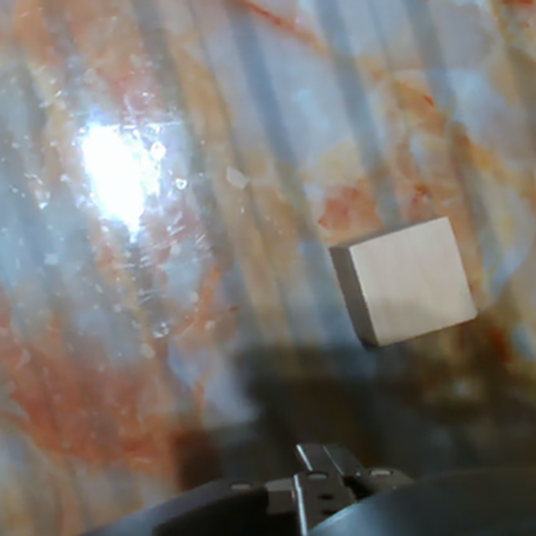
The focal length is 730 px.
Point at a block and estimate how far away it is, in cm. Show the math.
Pixel: (401, 268)
Opposite edges: (389, 235), (419, 334)
Span in pixels = sqrt((419 - 389)**2 + (334 - 235)**2) = 103 px
Real span ~ 4.8 cm
Distance = focal length * real span / span in pixels = 730 * 4.8 / 103 = 34.0 cm
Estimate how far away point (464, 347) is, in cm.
39.4
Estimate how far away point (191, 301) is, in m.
0.386
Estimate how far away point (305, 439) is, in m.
0.393
